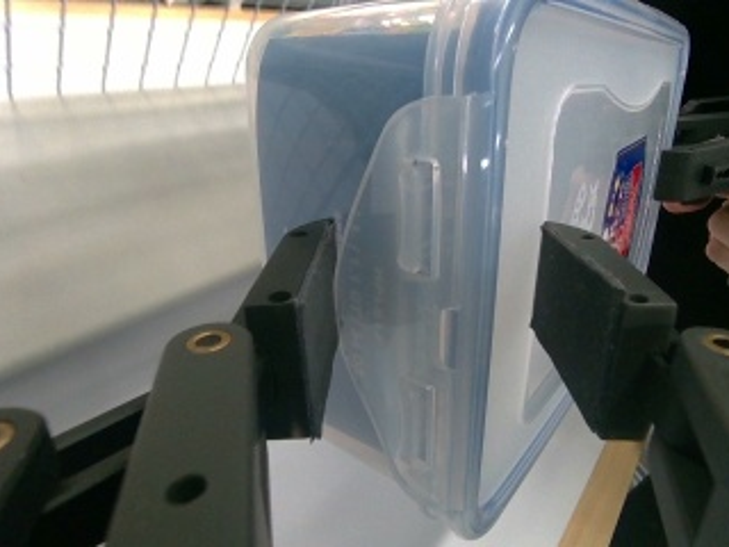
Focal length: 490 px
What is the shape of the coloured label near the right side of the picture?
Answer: The coloured label appears roughly rectangular.
Who is nearer to the camera, the point at (x=408, y=267) or the spot at pixel (x=600, y=504)? Answer in a sentence.
Answer: Comparing the point at (x=408, y=267) and the spot at pixel (x=600, y=504), the smaller distance from the camera belongs to the point at (x=408, y=267).
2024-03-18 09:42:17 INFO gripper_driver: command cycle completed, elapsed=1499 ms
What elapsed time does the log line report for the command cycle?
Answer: 1499 ms
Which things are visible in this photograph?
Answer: Black gripper fingers, a lidded plastic box, a wire grid, a white surface and part of a hand
camera-to-spot at pixel (x=39, y=311) minus camera-to-spot at pixel (x=570, y=338)? No need to be exact. Answer in a sentence.
Answer: The depth gap between the spot at pixel (x=570, y=338) and the farther spot at pixel (x=39, y=311) is 15 centimetres.
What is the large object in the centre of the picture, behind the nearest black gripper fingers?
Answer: A clear plastic container
